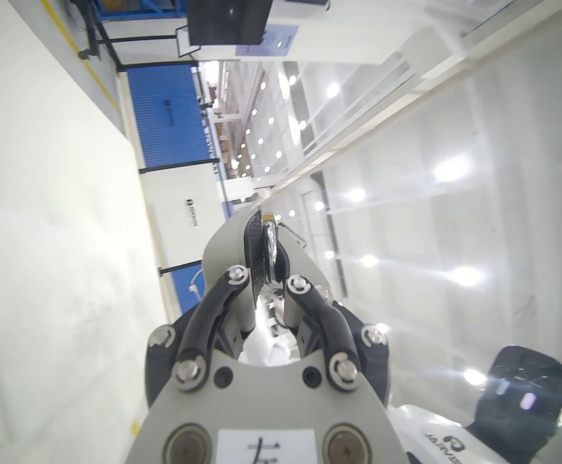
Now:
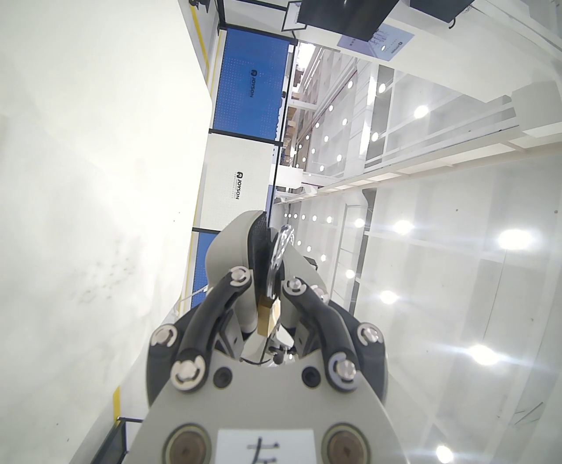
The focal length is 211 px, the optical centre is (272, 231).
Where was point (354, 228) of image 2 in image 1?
[317, 212]
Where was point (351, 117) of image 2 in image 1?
[275, 114]
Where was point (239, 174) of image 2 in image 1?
[189, 201]
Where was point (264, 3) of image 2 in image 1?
[153, 37]
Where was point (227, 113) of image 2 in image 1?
[155, 148]
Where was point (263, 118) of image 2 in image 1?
[193, 142]
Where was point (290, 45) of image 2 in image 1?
[193, 67]
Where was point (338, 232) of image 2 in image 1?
[304, 221]
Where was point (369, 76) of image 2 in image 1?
[277, 73]
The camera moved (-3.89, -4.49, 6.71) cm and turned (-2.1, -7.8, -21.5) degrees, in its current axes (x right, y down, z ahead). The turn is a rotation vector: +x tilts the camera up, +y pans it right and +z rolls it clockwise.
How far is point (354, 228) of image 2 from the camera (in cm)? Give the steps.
Match in image 1: (317, 212)
Lens distortion: small
With the camera's turn undone = (317, 212) rotated by (2.1, 7.8, 21.5) degrees = (353, 228)
Parallax in x = 353 - 354 = -1 px, too small to triangulate
Estimated depth ≈ 879.3 cm
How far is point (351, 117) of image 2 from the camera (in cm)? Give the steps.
Match in image 1: (275, 114)
Lens distortion: small
With the camera's turn undone = (275, 114) rotated by (2.1, 7.8, 21.5) degrees = (350, 116)
Parallax in x = 350 - 351 = -1 px, too small to triangulate
Estimated depth ≈ 849.6 cm
